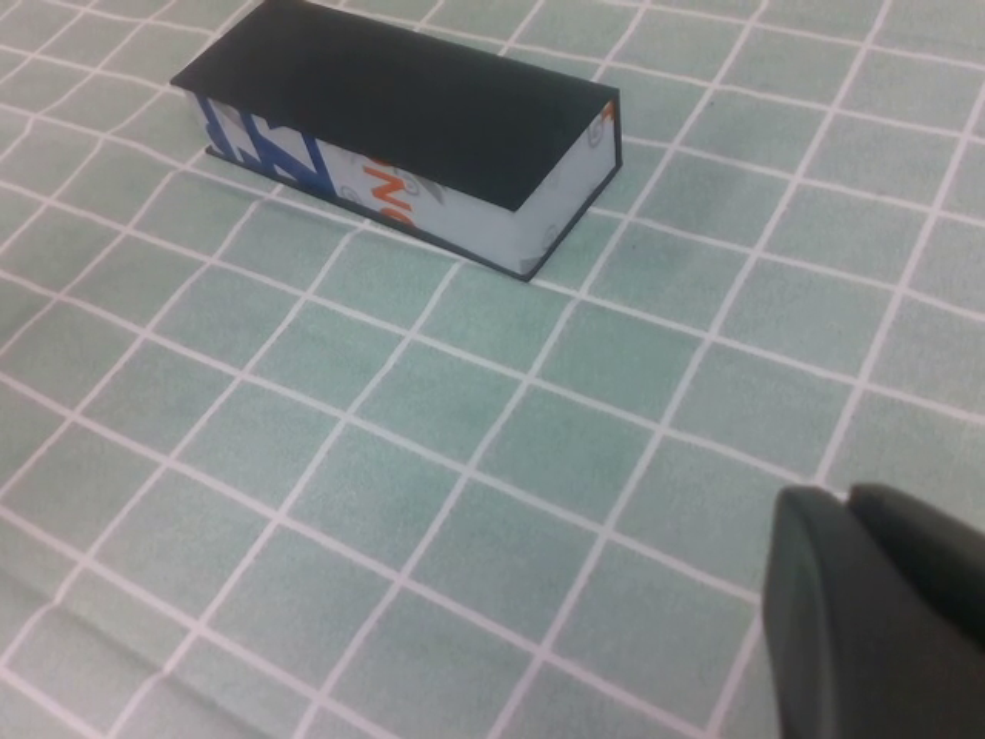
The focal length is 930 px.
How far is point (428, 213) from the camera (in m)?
0.35
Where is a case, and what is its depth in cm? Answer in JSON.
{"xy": [408, 123], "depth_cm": 35.3}
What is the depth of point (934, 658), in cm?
7.9
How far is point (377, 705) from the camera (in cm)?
26.5
